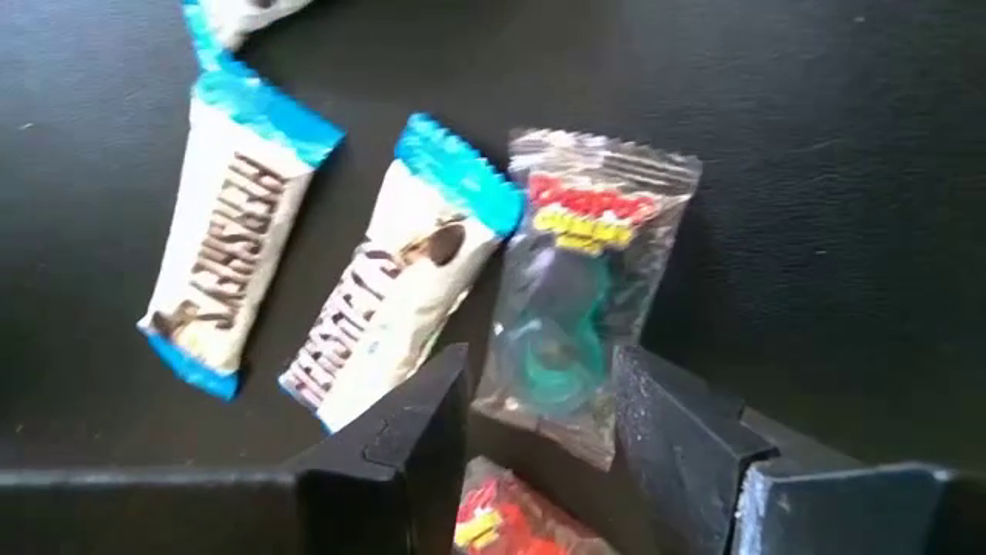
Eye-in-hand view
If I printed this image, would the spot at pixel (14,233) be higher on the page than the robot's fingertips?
Yes.

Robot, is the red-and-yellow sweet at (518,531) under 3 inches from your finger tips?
Yes.

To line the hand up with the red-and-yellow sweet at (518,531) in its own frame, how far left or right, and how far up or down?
Left 0.3 inches and down 2.1 inches.

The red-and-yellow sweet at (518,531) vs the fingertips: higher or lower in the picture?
Lower.

